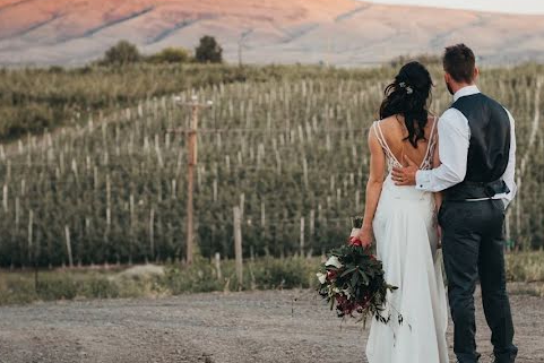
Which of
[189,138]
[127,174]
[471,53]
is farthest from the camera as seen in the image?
[127,174]

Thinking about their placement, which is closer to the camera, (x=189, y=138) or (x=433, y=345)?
(x=433, y=345)

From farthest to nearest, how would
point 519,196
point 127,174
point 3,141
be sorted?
point 3,141 → point 127,174 → point 519,196

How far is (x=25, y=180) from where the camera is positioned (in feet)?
105

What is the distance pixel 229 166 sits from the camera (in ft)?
103

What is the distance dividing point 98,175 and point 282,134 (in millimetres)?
5904

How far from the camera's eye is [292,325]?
1172 centimetres

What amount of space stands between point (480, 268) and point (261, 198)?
72.3 feet

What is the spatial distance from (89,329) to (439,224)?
5670 mm

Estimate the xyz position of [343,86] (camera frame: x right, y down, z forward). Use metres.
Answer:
(3.00, -4.00, 49.47)

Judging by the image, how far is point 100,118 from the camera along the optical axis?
1825 inches

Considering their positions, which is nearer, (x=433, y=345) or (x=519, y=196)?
(x=433, y=345)

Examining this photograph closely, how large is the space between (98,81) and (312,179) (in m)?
33.2

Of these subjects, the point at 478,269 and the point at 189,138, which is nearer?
the point at 478,269

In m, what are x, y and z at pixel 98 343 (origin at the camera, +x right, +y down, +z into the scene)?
(-1.60, 1.50, 11.09)

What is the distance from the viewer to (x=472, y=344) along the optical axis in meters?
7.51

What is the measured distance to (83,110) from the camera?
51.8 m

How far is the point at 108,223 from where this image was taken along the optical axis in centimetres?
2786

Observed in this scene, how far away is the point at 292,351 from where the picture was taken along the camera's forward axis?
979 centimetres

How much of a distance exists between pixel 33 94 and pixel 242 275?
4267cm

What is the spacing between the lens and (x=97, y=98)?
178 feet

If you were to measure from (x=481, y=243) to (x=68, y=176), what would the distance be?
2636 centimetres

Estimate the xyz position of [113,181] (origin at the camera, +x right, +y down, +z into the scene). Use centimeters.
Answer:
(-429, -1, 3215)
